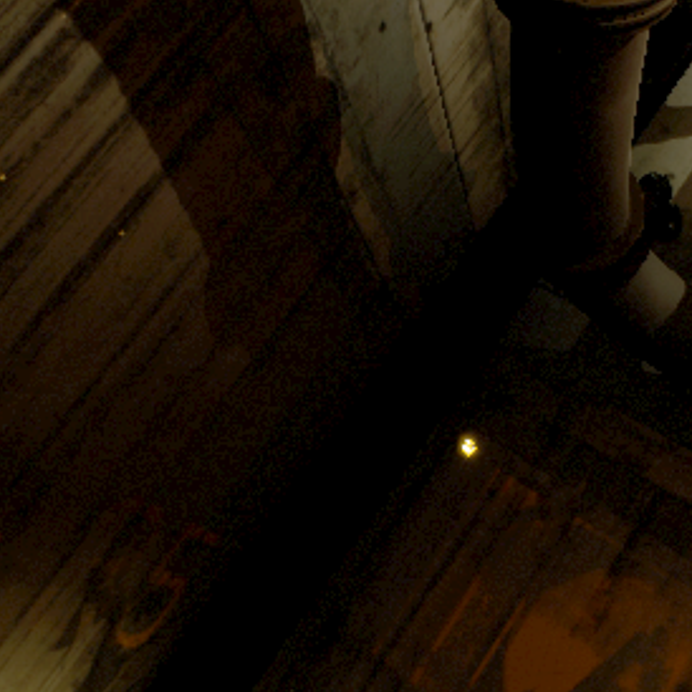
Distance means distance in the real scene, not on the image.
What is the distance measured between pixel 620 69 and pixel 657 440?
9.32 feet

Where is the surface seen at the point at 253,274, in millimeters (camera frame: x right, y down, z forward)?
(-416, -327, 3842)

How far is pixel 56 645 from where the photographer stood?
403cm

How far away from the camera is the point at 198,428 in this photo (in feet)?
13.4

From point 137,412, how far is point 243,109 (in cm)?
139

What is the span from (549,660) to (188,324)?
9.57 ft

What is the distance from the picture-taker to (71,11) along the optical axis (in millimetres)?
2511

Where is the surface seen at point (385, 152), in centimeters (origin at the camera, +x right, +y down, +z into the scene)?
(22, -99, 423)

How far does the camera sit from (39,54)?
2493 mm

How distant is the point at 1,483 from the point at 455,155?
3086mm

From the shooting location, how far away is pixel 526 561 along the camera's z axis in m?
4.92

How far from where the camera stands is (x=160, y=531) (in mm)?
4275

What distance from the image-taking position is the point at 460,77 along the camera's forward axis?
14.7 ft

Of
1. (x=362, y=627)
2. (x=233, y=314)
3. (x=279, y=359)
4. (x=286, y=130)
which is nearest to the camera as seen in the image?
(x=286, y=130)

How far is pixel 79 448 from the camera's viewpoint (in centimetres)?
346

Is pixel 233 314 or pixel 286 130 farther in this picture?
pixel 233 314

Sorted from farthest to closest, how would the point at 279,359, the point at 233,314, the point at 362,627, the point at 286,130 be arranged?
the point at 362,627, the point at 279,359, the point at 233,314, the point at 286,130

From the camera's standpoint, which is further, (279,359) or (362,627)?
(362,627)

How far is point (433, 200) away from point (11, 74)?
288 centimetres

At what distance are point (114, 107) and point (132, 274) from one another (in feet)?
2.21

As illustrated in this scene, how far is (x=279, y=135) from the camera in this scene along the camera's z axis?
3.51 meters

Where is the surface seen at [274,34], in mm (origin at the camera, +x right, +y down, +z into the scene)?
(-264, -1194, 3205)

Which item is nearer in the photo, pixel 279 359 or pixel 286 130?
pixel 286 130
